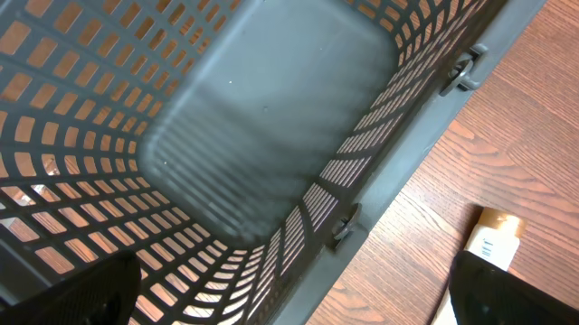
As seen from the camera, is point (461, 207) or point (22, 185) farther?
point (461, 207)

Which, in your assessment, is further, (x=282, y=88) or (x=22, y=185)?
(x=282, y=88)

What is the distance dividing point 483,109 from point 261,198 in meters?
0.34

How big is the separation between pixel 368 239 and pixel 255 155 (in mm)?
198

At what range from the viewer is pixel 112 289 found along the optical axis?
0.07m

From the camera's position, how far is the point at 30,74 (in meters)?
0.23

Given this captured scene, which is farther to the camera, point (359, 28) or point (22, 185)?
point (359, 28)

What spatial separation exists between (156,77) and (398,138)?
318 mm

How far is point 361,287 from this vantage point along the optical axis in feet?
1.36

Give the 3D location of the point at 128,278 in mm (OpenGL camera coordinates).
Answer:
(-44, -31, -79)

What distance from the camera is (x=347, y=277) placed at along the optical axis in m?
0.42

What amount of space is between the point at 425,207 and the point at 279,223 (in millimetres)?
208

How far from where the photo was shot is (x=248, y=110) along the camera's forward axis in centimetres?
41.4

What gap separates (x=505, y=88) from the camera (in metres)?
0.42

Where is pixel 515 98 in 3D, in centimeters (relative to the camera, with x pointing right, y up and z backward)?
(32.0, 9.3, -41.6)

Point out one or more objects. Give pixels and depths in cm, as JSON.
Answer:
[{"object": "basket", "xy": [271, 135], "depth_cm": 41.1}]

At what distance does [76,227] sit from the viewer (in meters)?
0.25

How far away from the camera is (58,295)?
6.5 centimetres
